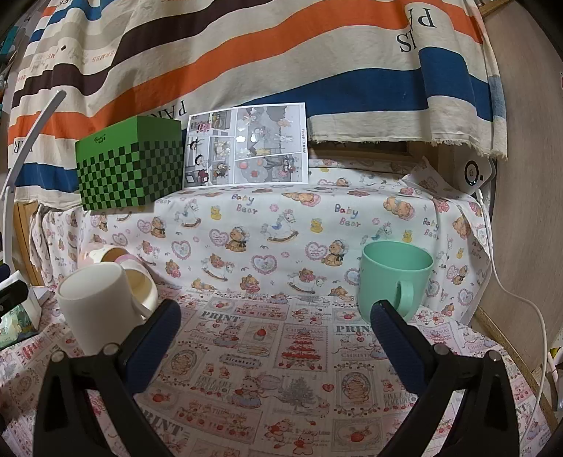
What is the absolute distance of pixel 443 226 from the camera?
25.2 cm

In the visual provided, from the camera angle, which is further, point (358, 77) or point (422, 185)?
point (422, 185)

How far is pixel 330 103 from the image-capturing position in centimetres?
31.6

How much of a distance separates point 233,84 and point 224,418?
0.483 m

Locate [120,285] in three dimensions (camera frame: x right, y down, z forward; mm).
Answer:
(-129, 45, 142)

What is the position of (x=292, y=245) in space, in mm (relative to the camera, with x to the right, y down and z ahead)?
(15, 23, 292)

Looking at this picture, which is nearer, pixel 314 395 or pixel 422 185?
pixel 314 395

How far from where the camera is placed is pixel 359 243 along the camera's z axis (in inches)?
11.16

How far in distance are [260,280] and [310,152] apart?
23.1cm

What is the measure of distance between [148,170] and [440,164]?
502 millimetres

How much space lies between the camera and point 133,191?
0.274 meters

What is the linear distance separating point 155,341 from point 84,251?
1.180 feet

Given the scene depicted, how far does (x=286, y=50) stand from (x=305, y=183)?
25.5 centimetres

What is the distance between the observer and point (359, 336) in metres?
0.230

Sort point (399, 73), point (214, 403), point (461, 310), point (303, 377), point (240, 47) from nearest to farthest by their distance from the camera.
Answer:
point (214, 403), point (303, 377), point (399, 73), point (461, 310), point (240, 47)

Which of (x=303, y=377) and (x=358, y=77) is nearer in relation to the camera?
(x=303, y=377)

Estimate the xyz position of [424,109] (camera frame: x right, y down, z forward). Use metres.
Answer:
(0.203, -0.170, 0.238)

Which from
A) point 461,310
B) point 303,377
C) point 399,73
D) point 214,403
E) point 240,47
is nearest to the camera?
point 214,403

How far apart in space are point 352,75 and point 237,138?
22.2 cm

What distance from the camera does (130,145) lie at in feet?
0.819

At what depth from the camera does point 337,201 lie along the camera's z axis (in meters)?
0.272

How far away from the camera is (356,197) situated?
0.889 ft

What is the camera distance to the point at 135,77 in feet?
0.926
